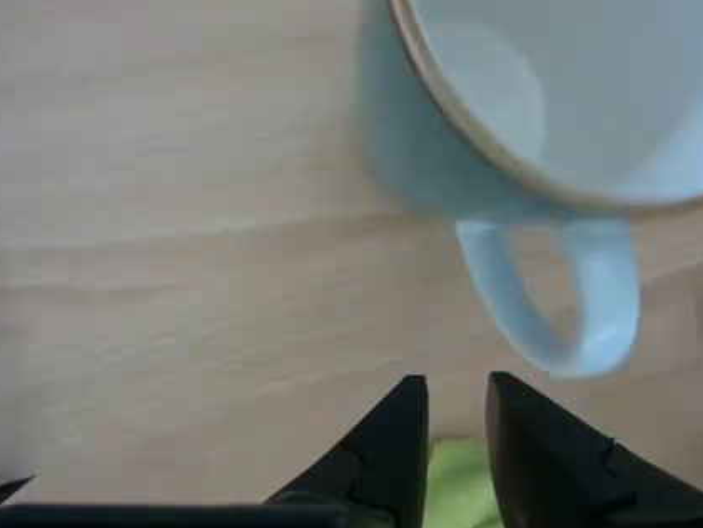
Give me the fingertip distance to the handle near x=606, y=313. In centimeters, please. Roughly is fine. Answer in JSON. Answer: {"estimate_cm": 5}
